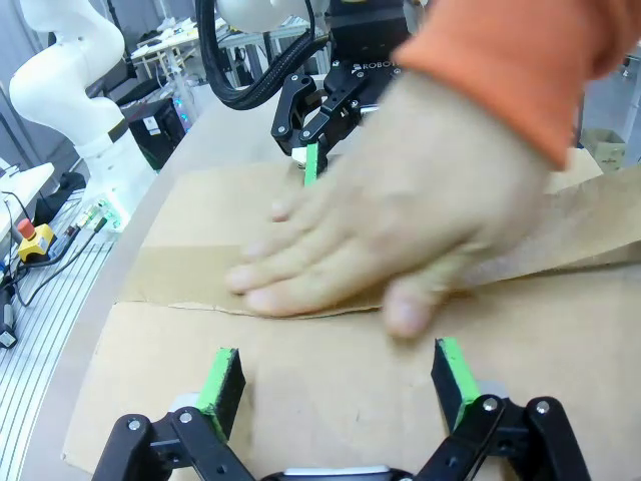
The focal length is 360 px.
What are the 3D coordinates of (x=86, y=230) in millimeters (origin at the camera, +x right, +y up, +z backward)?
(-503, 38, -662)

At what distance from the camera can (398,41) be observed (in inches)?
8.64

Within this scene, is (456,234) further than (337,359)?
No

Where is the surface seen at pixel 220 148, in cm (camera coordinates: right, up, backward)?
(-15.5, 15.4, -52.8)

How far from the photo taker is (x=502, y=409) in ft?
0.292

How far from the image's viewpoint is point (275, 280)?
0.614 feet

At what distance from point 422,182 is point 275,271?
8.9cm

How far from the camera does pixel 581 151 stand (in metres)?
0.257

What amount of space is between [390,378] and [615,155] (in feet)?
6.829

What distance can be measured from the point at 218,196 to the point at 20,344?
2.003ft

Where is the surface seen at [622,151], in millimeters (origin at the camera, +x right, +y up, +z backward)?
(1605, 518, -1403)

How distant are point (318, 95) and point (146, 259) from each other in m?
0.167

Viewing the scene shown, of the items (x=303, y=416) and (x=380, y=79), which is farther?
(x=380, y=79)

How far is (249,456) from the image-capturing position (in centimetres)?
12.7

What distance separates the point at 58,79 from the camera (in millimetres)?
417

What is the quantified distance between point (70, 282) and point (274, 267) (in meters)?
0.626

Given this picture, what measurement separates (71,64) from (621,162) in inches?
90.34

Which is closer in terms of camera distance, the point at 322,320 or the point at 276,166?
the point at 322,320

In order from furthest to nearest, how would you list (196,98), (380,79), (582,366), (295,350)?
(196,98)
(380,79)
(295,350)
(582,366)

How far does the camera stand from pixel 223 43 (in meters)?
1.701

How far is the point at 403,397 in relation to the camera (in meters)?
0.144

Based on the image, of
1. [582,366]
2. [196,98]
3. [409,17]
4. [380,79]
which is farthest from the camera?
[196,98]

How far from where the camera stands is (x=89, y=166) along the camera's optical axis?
573 millimetres
